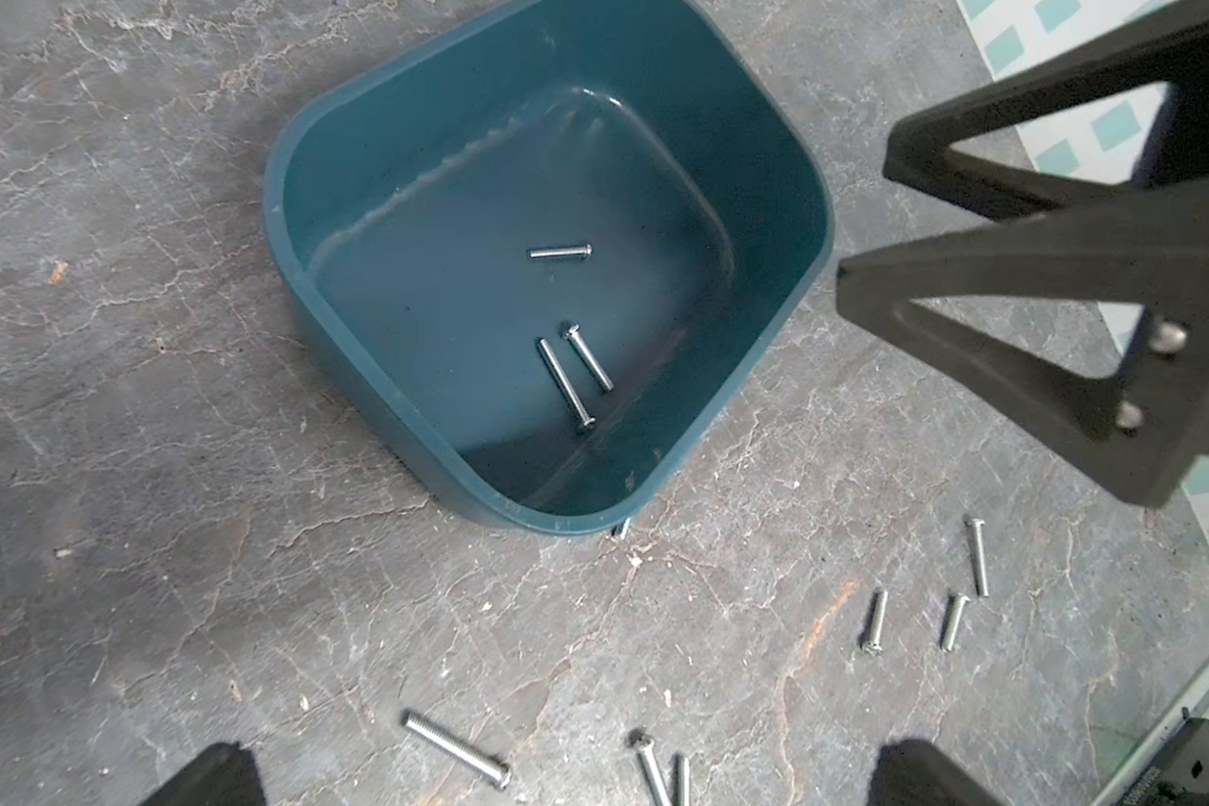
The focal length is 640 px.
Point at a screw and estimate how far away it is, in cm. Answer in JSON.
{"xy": [487, 766], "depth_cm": 22.6}
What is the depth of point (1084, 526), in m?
0.444
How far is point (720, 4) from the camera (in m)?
0.428
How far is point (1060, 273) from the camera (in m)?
0.129
